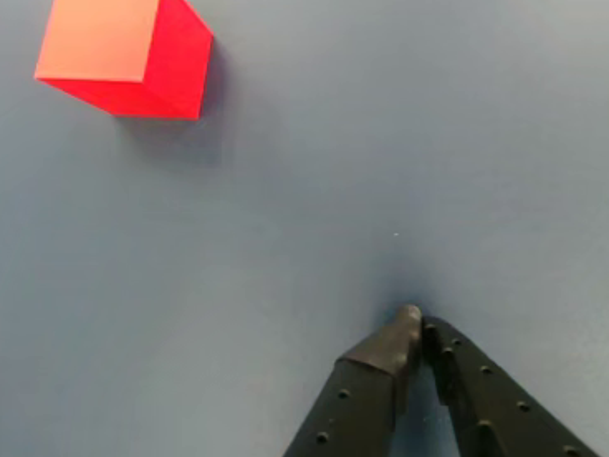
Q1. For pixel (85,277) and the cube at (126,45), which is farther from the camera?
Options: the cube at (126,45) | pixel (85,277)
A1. pixel (85,277)

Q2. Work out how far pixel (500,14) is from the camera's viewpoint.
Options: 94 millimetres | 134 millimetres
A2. 134 millimetres

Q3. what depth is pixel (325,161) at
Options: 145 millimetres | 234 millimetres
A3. 145 millimetres

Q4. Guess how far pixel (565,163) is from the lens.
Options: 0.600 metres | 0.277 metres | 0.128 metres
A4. 0.128 metres

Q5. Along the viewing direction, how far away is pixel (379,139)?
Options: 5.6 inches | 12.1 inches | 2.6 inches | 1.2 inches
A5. 5.6 inches

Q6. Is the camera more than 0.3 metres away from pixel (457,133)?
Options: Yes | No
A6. No

